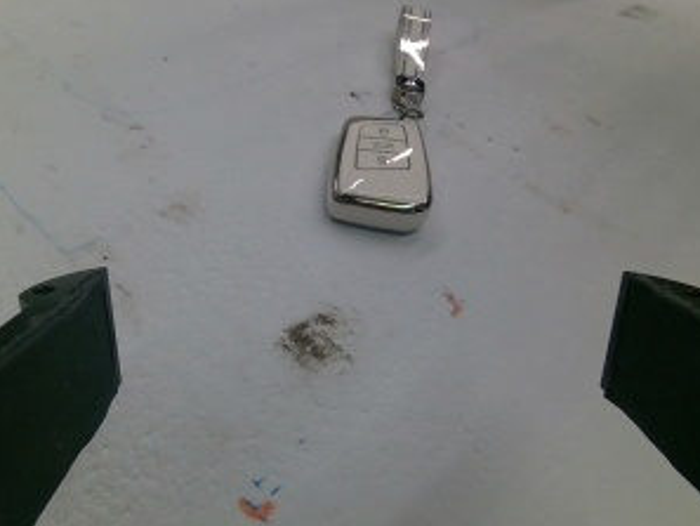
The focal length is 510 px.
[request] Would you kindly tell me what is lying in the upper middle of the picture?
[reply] A car key fob
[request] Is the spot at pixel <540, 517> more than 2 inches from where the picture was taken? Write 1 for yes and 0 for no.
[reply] 1
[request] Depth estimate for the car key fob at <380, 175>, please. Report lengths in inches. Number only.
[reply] 8.1
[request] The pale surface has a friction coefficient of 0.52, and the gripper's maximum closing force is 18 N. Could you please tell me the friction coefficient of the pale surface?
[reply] The friction coefficient of the pale surface is 0.52.
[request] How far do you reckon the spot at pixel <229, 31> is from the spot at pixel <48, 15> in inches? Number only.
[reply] 3.9
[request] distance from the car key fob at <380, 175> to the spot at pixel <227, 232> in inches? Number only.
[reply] 2.5
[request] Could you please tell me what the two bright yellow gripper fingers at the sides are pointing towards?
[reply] The gripper fingers are actually black or very dark rather than yellow, and they point inwards over the pale surface.
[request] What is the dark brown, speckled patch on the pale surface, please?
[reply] It looks like a smudge of dirt or a stain.
